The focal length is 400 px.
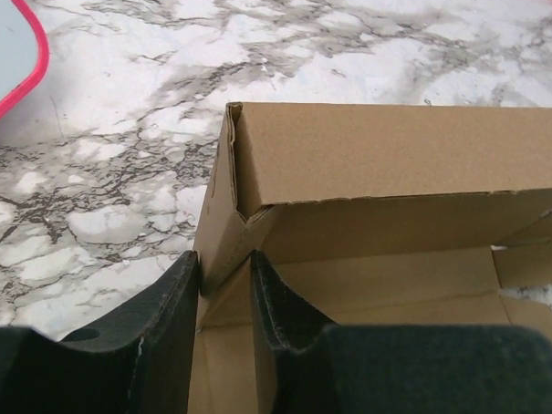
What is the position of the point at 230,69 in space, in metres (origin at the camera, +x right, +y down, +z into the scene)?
(-0.034, -0.099, 0.284)

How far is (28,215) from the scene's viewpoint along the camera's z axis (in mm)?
194

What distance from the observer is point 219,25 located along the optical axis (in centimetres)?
30.2

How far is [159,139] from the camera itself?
0.785ft

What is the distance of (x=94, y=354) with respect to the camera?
4.2 centimetres

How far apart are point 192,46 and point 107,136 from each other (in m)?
0.100

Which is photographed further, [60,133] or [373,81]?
[373,81]

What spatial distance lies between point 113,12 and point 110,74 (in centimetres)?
6.0

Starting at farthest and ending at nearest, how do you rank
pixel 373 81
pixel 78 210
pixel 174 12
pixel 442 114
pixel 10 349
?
pixel 373 81 → pixel 174 12 → pixel 78 210 → pixel 442 114 → pixel 10 349

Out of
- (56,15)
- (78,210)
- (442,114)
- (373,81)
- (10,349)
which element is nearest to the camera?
(10,349)

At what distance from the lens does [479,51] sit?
0.392 metres

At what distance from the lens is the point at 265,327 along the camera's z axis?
0.079 meters

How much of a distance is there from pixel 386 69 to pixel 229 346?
258 millimetres

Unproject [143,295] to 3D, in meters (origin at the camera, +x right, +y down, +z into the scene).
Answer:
(-0.033, 0.022, 0.096)

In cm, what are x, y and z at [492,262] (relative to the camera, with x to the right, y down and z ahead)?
(13.3, 3.4, 25.5)

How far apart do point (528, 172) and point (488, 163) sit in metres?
0.013

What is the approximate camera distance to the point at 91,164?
0.716 ft

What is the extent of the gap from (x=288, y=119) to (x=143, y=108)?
0.176 metres

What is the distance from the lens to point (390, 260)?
235 mm

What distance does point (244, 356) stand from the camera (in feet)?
0.644

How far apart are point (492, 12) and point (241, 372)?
0.447m

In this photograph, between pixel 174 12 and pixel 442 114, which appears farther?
pixel 174 12

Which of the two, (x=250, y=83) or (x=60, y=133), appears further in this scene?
(x=250, y=83)
